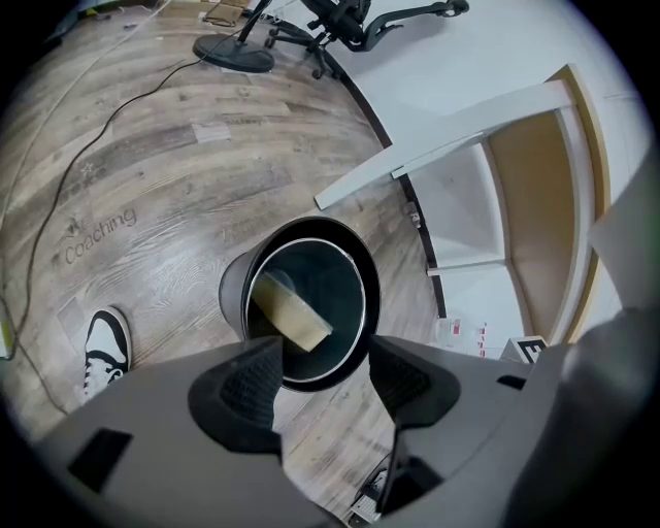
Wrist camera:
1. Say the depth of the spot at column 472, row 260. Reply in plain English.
From where the picture was taken, the spot at column 472, row 260 is about 1.264 meters away.
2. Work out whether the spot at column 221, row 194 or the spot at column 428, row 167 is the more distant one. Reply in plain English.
Seen from the camera, of the spot at column 221, row 194 and the spot at column 428, row 167 the further one is the spot at column 428, row 167.
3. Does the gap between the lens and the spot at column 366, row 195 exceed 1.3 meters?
no
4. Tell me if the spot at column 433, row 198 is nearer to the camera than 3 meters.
yes
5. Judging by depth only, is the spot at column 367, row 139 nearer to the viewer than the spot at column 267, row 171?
no
